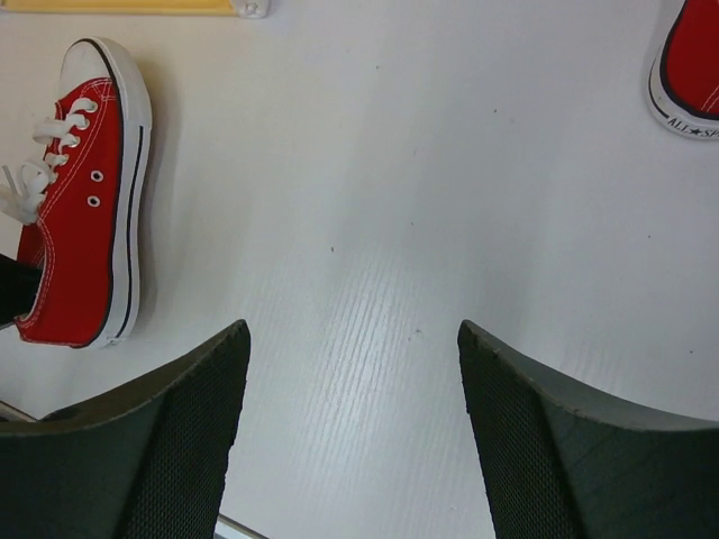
Is the shoe at (73,199) right of the gripper or left of it? left
Would the hand remain short of the shoe at (73,199) following a 0.073 m forward move along its axis? True or false? true
